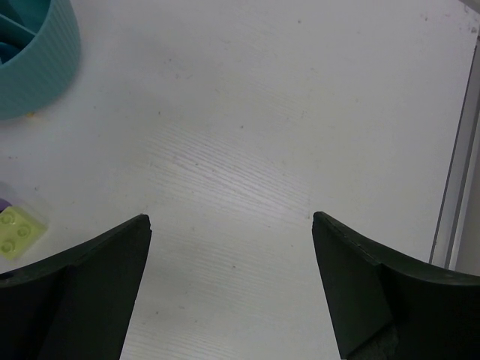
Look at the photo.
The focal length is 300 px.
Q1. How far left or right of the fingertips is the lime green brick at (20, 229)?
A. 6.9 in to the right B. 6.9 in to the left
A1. B

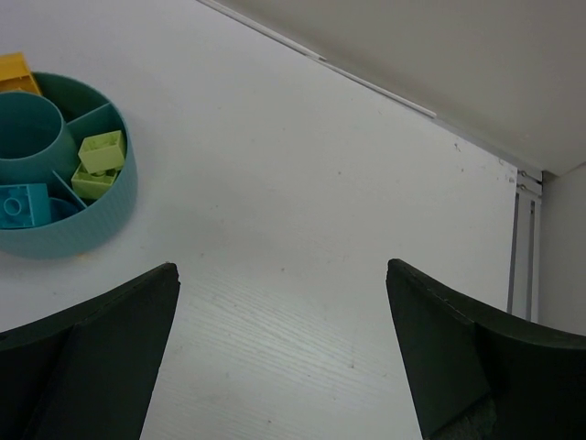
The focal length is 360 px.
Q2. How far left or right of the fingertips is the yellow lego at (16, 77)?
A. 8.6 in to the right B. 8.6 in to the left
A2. B

